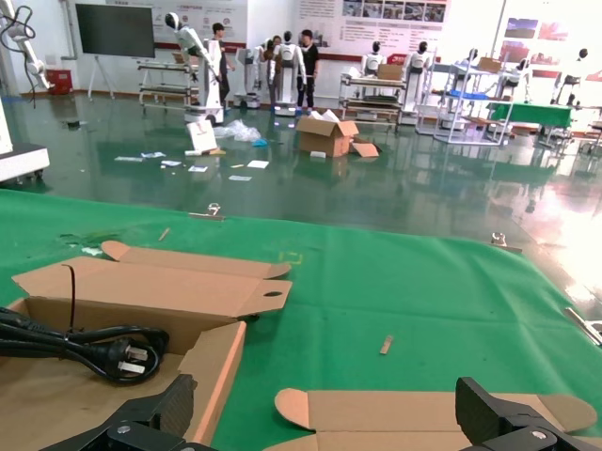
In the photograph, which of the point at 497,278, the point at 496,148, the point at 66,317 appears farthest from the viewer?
the point at 496,148

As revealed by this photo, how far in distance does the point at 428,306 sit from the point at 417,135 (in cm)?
501.8

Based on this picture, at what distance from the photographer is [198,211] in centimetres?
265.9

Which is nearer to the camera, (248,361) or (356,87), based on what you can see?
(248,361)

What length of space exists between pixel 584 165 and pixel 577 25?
1840 mm

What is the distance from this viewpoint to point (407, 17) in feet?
16.543

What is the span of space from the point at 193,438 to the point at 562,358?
0.437 m

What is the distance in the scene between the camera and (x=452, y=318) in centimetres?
50.2

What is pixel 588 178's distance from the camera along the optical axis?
4105mm

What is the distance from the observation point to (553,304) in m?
0.549

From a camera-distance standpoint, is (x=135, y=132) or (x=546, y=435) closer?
(x=546, y=435)

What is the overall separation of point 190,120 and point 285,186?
2.289 meters

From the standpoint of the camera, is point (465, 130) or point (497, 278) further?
point (465, 130)

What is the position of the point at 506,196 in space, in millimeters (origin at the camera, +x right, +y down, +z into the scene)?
(1902, -291, 3422)

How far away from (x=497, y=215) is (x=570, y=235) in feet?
1.739

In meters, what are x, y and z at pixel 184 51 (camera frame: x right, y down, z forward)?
(-1.462, -2.190, 4.527)

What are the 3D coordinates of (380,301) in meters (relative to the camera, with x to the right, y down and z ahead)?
(0.111, 0.105, 0.526)

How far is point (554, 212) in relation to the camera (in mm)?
3167

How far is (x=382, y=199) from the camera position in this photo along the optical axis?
3.147m

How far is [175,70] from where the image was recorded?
16.851 ft

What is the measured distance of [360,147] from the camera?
13.720 ft

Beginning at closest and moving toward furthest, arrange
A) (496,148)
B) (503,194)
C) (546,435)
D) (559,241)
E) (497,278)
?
(546,435)
(497,278)
(559,241)
(503,194)
(496,148)

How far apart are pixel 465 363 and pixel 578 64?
599.0 cm
